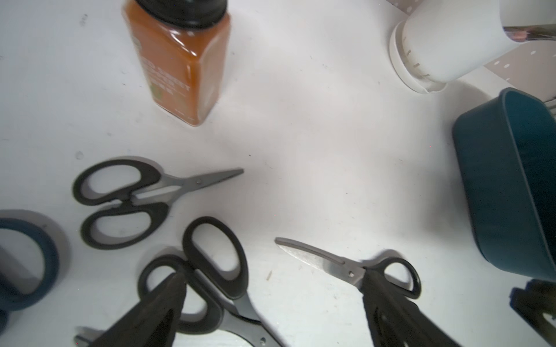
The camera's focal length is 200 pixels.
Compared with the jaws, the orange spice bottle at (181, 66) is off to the left.
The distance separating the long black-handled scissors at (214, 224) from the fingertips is 0.08 meters.
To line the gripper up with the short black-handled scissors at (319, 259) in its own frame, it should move 0.04 meters to the right and 0.07 meters down.
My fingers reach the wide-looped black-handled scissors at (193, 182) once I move 0.07 meters to the left, 0.01 meters up and 0.08 meters forward.
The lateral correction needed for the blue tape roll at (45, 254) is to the left.
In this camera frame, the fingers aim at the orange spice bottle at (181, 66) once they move up.
